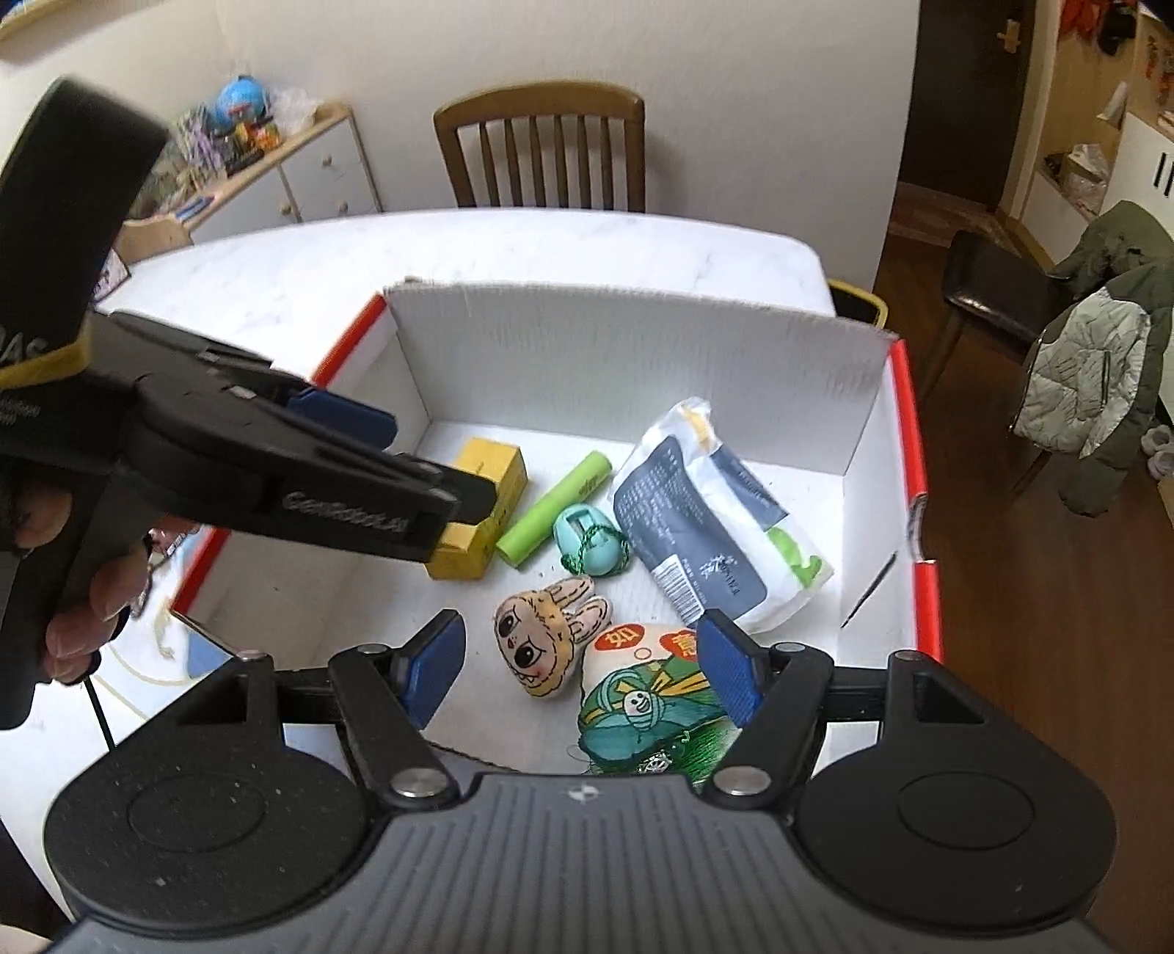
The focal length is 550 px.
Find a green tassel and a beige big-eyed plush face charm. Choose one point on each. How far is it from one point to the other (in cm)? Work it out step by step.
Green tassel: pixel (649, 696), depth: about 20.0 cm
Beige big-eyed plush face charm: pixel (547, 638), depth: about 23.7 cm
Gap in the image plane: about 4.4 cm
Depth gap = 23.7 - 20.0 = 3.7 cm
Distance = sqrt(gap in the image plane^2 + depth gap^2) = sqrt(4.4^2 + 3.7^2) = 5.7 cm
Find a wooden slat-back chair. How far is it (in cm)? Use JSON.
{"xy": [538, 141], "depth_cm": 99.7}
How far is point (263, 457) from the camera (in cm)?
9.8
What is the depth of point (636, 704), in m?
0.198
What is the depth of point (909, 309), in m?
1.585
